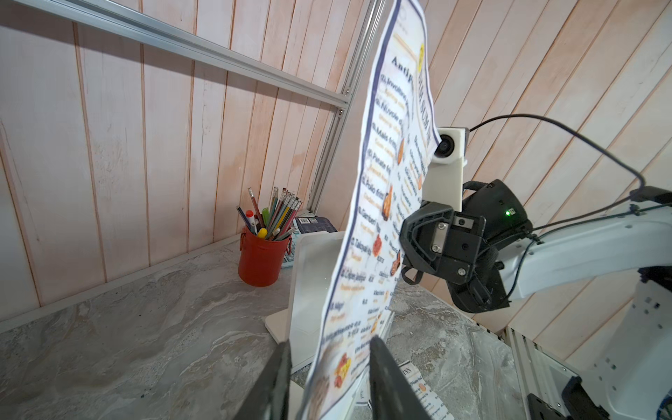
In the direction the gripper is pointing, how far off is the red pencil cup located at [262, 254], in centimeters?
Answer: around 31.9 centimeters
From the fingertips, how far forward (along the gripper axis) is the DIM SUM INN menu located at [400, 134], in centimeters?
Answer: around 6.0 centimeters
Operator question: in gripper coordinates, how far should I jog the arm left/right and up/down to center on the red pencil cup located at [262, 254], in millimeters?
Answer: left: 133 millimeters, down: 187 millimeters
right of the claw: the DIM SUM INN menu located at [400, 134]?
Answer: yes
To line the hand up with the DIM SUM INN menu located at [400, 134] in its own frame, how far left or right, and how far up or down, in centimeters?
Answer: right: 3.5 centimeters, up: 6.8 centimeters
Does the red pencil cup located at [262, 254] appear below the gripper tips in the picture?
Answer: no
